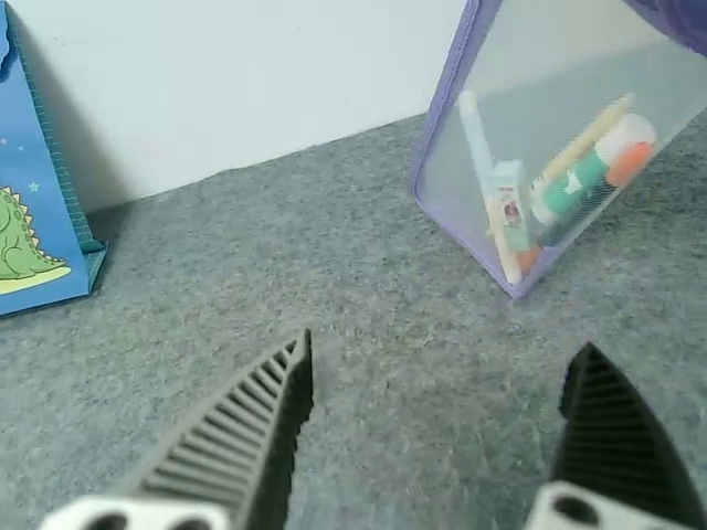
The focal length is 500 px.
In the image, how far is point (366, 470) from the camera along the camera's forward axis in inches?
11.24

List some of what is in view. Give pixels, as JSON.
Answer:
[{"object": "stationery", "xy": [540, 187]}]

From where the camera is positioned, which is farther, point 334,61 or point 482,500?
point 334,61

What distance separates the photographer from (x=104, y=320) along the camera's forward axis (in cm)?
38.4

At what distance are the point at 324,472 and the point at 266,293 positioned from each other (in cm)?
14.8

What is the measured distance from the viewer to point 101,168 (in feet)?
1.73

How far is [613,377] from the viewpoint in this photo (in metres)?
0.11

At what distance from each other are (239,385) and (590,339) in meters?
0.28

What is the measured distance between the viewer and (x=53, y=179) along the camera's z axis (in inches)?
16.11

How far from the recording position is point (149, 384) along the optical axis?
1.137 feet

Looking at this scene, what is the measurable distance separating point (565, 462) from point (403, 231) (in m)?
0.32

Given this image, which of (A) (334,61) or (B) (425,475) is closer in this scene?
(B) (425,475)

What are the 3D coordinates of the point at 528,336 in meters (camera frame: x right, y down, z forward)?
(0.120, 0.050, 0.328)

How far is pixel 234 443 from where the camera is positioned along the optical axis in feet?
0.30

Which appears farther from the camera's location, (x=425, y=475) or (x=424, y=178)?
(x=424, y=178)

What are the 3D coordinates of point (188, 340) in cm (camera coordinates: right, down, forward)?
(-11.4, 5.9, 36.7)

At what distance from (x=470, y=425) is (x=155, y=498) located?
0.24m

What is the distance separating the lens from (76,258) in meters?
0.41
